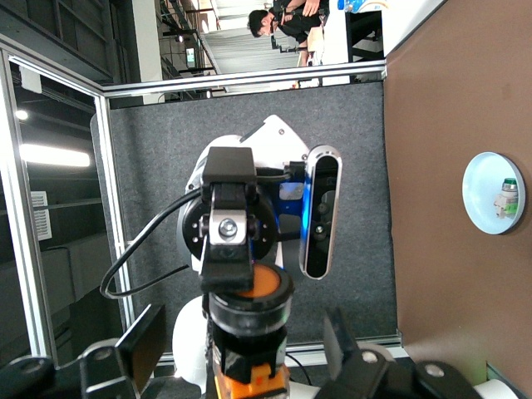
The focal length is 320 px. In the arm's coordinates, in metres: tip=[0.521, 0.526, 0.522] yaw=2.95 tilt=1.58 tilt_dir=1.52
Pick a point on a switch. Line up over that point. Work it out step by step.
Switch: at (266, 282)
Going straight down, the gripper lands at: (246, 318)
Error right in the image ≈ -0.024 m (measured parallel to the ground, though from here the point appears right of the landing spot)
Error up in the image ≈ 0.009 m
Image right, in the arm's axes = (cos(yaw), sin(yaw)) = (cos(2.95), sin(2.95)) = (-0.982, 0.190)
Image up, in the arm's axes = (-sin(yaw), cos(yaw)) = (-0.190, -0.982)
Move = error right · image right + error up · image up = -0.024 · (-0.982, 0.190) + 0.009 · (-0.190, -0.982) = (0.022, -0.013) m
Goal = tip + move = (0.521, 0.526) + (0.022, -0.013) = (0.543, 0.513) m
Distance to move = √(0.022² + (-0.013)²) = 0.026 m
Lined up already (within 0.02 m)? 0.026 ≥ 0.02, so no
